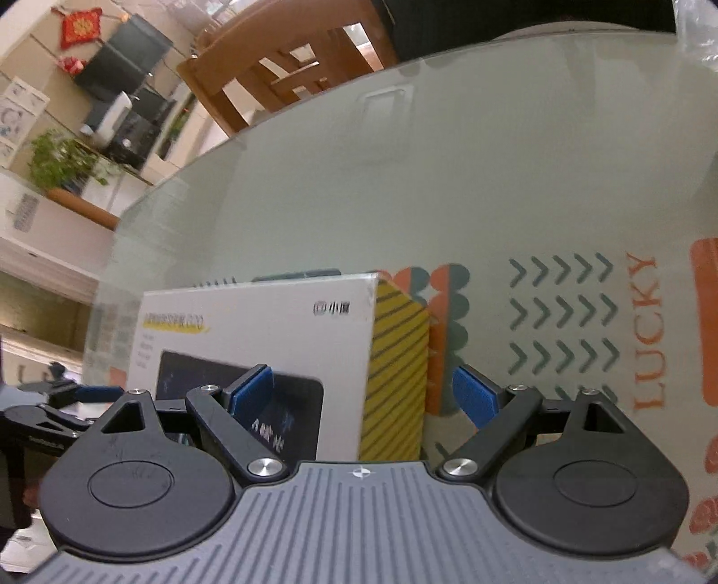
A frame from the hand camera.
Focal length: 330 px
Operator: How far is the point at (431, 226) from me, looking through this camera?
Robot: That's 24.0 cm.
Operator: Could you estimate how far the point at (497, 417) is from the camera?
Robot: Looks like 7.4 cm.
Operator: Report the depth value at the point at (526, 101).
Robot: The point at (526, 101) sits about 23.6 cm away.
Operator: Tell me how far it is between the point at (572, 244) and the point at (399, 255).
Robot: Around 12.5 cm, point to point.
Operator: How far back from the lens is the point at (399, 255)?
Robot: It's 24.4 cm away.
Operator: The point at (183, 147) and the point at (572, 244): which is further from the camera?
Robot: The point at (183, 147) is farther.
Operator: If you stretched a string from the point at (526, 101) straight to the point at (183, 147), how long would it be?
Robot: Looks like 279.5 cm.
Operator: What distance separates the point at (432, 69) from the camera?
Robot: It's 30.0 cm away.
